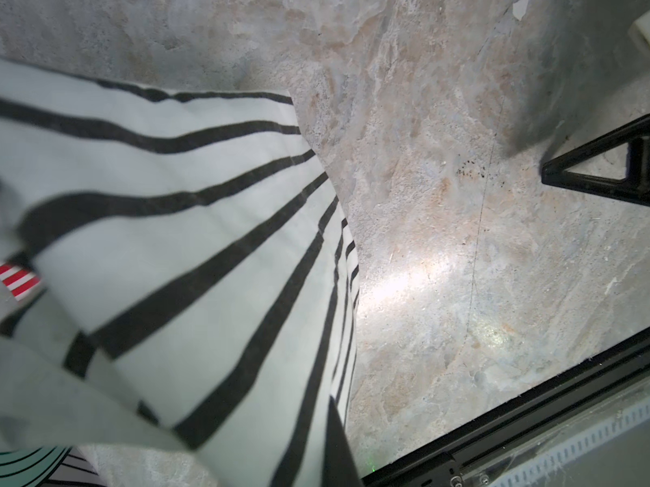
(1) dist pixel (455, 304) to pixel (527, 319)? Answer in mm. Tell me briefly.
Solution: Looks like 101 millimeters.
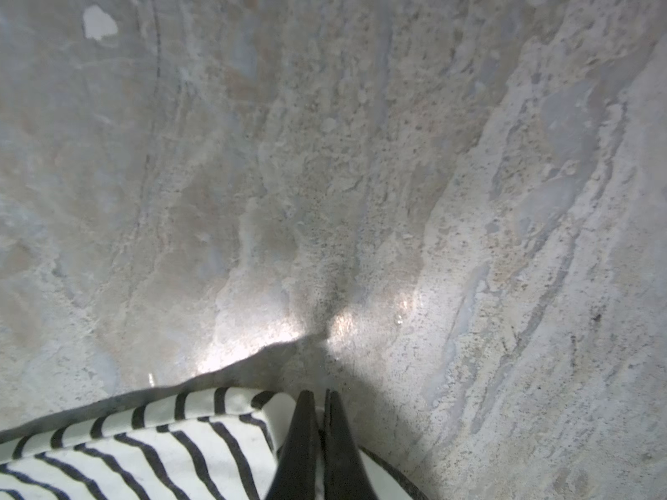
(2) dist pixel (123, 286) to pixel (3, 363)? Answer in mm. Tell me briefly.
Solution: Looks like 62 millimeters.
